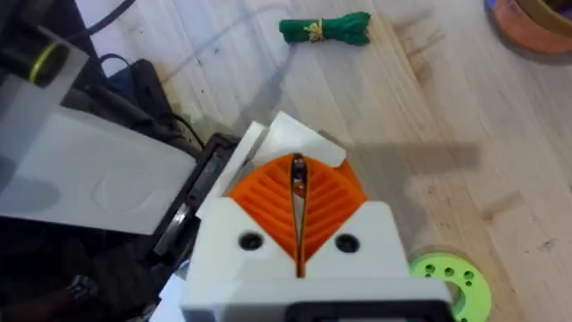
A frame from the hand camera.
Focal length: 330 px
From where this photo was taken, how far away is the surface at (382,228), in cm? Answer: 12.1 cm
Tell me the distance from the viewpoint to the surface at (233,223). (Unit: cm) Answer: 12.4 cm
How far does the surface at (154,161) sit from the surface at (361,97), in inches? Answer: 9.7 in
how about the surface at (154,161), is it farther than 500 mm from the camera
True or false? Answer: False
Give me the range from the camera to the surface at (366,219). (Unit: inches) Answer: 4.9 in
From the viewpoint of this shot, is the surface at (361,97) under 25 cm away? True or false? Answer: False
